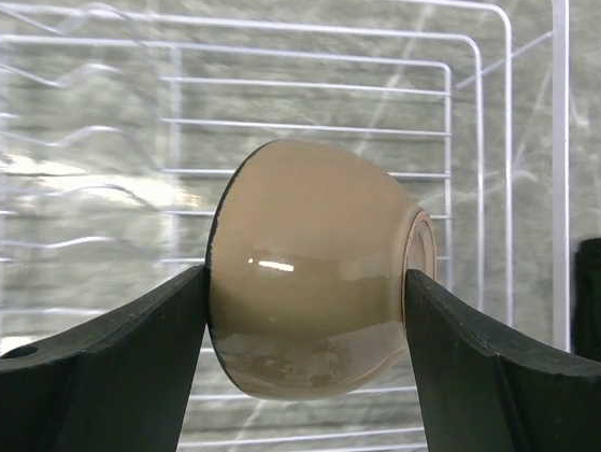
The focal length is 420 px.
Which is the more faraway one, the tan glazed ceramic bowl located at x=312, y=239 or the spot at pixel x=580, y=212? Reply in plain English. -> Between the tan glazed ceramic bowl located at x=312, y=239 and the spot at pixel x=580, y=212, the greater distance from the camera belongs to the spot at pixel x=580, y=212.
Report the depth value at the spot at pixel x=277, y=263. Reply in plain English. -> Relative to the camera, the spot at pixel x=277, y=263 sits at a depth of 5.3 inches.
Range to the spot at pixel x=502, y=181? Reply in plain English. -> The estimated depth of the spot at pixel x=502, y=181 from the camera is 12.8 inches.
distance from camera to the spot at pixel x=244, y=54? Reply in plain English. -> In camera coordinates, the spot at pixel x=244, y=54 has a depth of 12.2 inches.
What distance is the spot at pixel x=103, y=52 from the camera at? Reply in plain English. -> The photo places the spot at pixel x=103, y=52 at a depth of 11.8 inches.
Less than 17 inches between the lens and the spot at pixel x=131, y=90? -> Yes.
